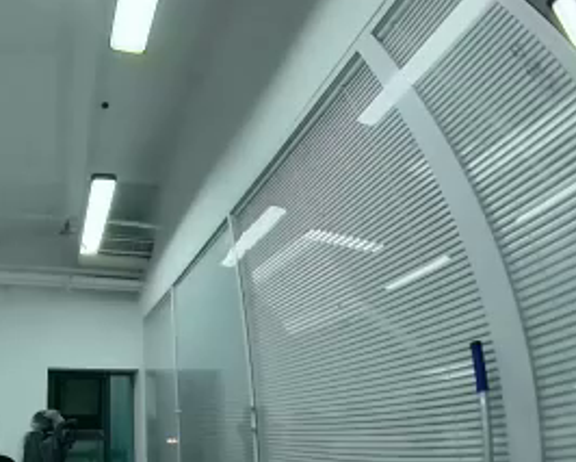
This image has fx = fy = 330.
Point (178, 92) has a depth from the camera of 2.93 m.
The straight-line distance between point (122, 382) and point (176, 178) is 2.86 m.
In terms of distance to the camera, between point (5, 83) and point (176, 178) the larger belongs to point (176, 178).
